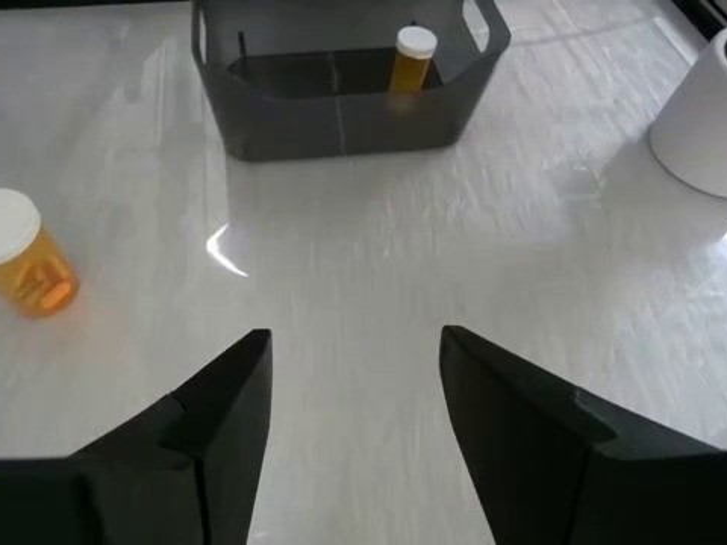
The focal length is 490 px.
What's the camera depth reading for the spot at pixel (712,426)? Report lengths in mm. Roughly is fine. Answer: 267mm
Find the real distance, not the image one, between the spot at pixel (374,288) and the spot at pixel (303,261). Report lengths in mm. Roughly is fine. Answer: 47mm
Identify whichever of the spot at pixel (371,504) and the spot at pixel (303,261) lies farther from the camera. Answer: the spot at pixel (303,261)
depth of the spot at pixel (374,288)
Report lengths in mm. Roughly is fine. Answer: 296mm
